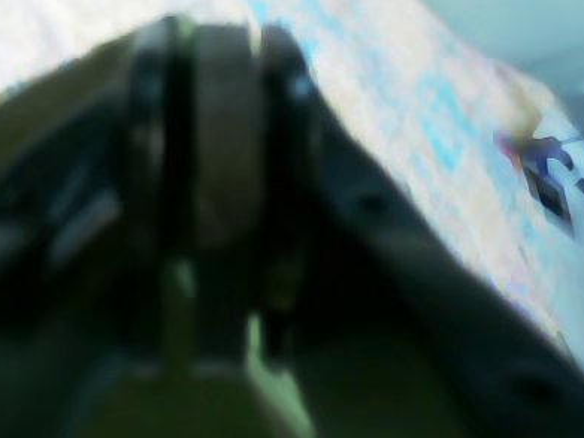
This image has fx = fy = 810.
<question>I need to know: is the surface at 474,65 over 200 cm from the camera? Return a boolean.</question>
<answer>False</answer>
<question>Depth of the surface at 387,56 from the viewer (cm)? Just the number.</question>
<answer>63.2</answer>
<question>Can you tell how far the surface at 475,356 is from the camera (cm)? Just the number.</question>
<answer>6.9</answer>
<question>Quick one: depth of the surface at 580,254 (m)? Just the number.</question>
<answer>0.918</answer>
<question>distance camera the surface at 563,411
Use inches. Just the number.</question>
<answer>2.6</answer>
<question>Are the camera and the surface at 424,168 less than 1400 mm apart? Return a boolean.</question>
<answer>True</answer>
